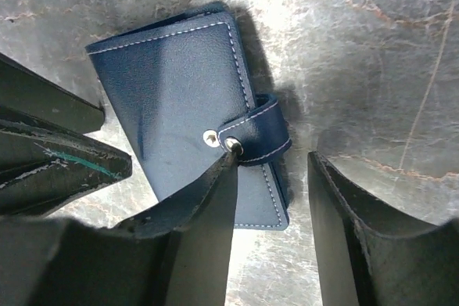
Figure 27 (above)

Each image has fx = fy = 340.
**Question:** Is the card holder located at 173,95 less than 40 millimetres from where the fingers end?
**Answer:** no

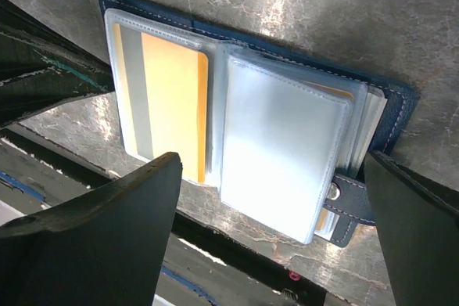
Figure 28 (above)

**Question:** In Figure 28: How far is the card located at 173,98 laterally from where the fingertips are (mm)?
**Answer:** 50 millimetres to the left

